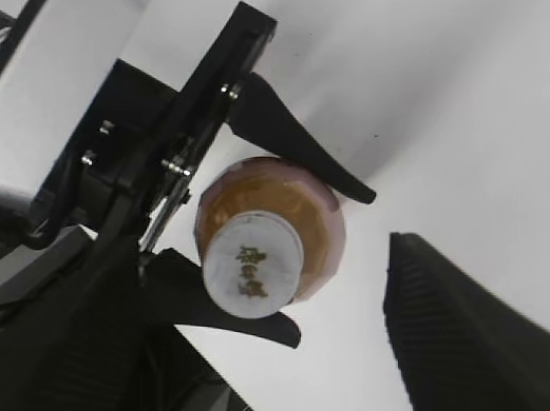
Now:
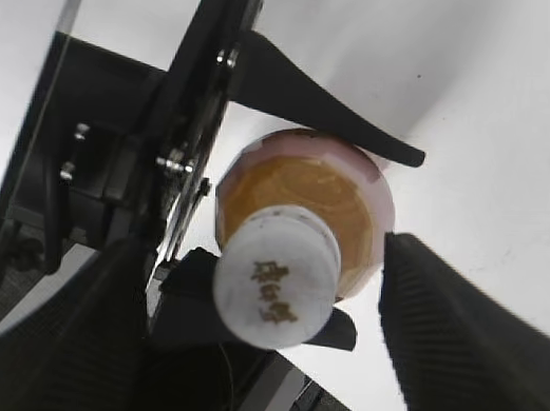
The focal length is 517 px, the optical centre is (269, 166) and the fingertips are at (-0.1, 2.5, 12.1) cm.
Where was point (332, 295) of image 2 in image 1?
[295, 284]
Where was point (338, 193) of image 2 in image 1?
[304, 213]
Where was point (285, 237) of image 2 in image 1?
[266, 232]
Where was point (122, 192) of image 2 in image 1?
[132, 182]
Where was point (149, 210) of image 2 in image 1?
[141, 205]
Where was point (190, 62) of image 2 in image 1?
[199, 88]
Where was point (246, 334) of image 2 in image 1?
[225, 302]
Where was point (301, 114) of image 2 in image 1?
[282, 146]
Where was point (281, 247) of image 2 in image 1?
[263, 238]
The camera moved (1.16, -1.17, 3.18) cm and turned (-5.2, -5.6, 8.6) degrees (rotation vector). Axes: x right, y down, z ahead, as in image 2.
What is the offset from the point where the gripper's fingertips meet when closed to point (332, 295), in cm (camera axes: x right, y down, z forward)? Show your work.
Match in image 1: (295, 284)
Lens distortion: small
With the camera's turn undone = (295, 284) rotated by (5.2, 5.6, -8.6) degrees = (359, 228)
Shift in y = 228 − 295 = -67 px
Pixels from centre = 228 − 166 = 62 px
Depth = (focal length × move down − pixels from centre × move ahead) ÷ shift = (517 × (-1.17) − 62 × 3.18) ÷ (-67) = (-604.89 − 197.16) ÷ (-67) = -802.05 ÷ (-67) = 12.0 cm
Right of the camera = (x − centre x) × depth ÷ focal length = (332 − 269) × 12.0 ÷ 517 = 1.5 cm
Down from the camera = (y − centre y) × depth ÷ focal length = (295 − 166) × 12.0 ÷ 517 = 3.0 cm
From the fingertips = (right, down, depth) − fingertips = (1.5, 3.0, 12.0) − (-0.1, 2.5, 12.1) = (1.6, 0.5, -0.1) cm
Would the fingertips close on that exact spot? yes
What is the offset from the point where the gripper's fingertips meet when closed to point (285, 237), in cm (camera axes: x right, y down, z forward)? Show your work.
Match in image 1: (266, 232)
Lens distortion: small
With the camera's turn undone = (266, 232) rotated by (5.2, 5.6, -8.6) degrees = (323, 181)
Shift in y = 181 − 237 = -56 px
Pixels from centre = 181 − 166 = 15 px
Depth = (focal length × move down − pixels from centre × move ahead) ÷ shift = (517 × (-1.17) − 15 × 3.18) ÷ (-56) = (-604.89 − 47.7) ÷ (-56) = -652.59 ÷ (-56) = 11.7 cm
Right of the camera = (x − centre x) × depth ÷ focal length = (285 − 269) × 11.7 ÷ 517 = 0.4 cm
Down from the camera = (y − centre y) × depth ÷ focal length = (237 − 166) × 11.7 ÷ 517 = 1.6 cm
From the fingertips = (right, down, depth) − fingertips = (0.4, 1.6, 11.7) − (-0.1, 2.5, 12.1) = (0.5, -0.9, -0.4) cm
Would the fingertips close on that exact spot? maybe
